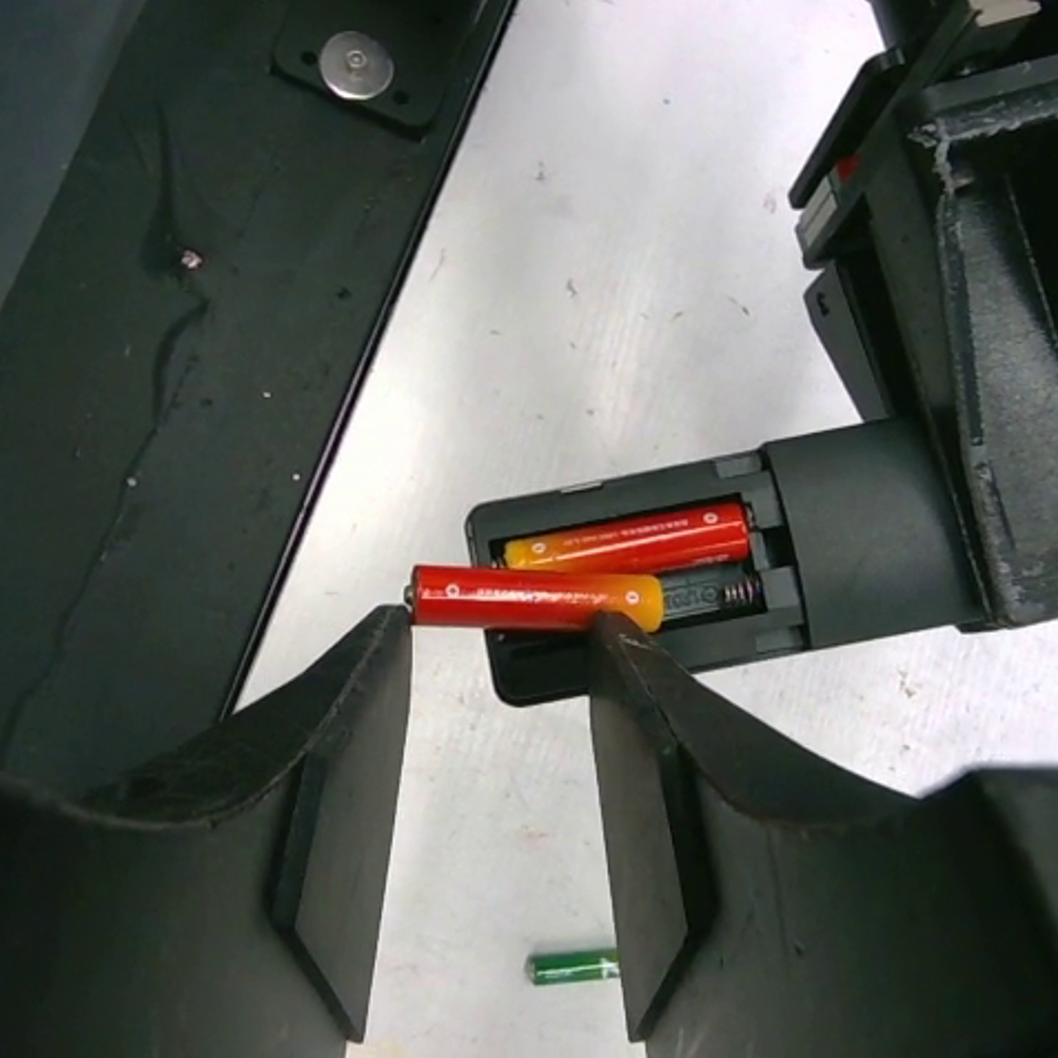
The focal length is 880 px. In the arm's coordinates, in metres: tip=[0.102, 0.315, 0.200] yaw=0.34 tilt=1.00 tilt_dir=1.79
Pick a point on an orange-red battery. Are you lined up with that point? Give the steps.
Orange-red battery: at (531, 595)
Going straight down, the gripper lands at: (497, 632)
Error right in the image ~ 0.005 m
Error up in the image ~ 0.007 m
Image right, in the arm's axes = (cos(yaw), sin(yaw)) = (cos(0.34), sin(0.34)) = (0.943, 0.333)
Image up, in the arm's axes = (-sin(yaw), cos(yaw)) = (-0.333, 0.943)
Move = error right * image right + error up * image up = 0.005 * (0.943, 0.333) + 0.007 * (-0.333, 0.943) = (0.002, 0.008) m
Target = tip + move = (0.102, 0.315) + (0.002, 0.008) = (0.104, 0.323) m
Length of the move = sqrt(0.002**2 + 0.008**2) = 0.008 m
Lined up (within 0.02 m)? 0.008 < 0.02, so yes
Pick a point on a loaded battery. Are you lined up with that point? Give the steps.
Loaded battery: at (631, 533)
Going straight down, the gripper lands at: (497, 632)
Error right in the image ~ 0.023 m
Error up in the image ~ 0.017 m
Image right, in the arm's axes = (cos(yaw), sin(yaw)) = (cos(0.34), sin(0.34)) = (0.943, 0.333)
Image up, in the arm's axes = (-sin(yaw), cos(yaw)) = (-0.333, 0.943)
Move = error right * image right + error up * image up = 0.023 * (0.943, 0.333) + 0.017 * (-0.333, 0.943) = (0.016, 0.024) m
Target = tip + move = (0.102, 0.315) + (0.016, 0.024) = (0.118, 0.339) m
Length of the move = sqrt(0.016**2 + 0.024**2) = 0.029 m
Lined up (within 0.02 m)? 0.029 >= 0.02, so no
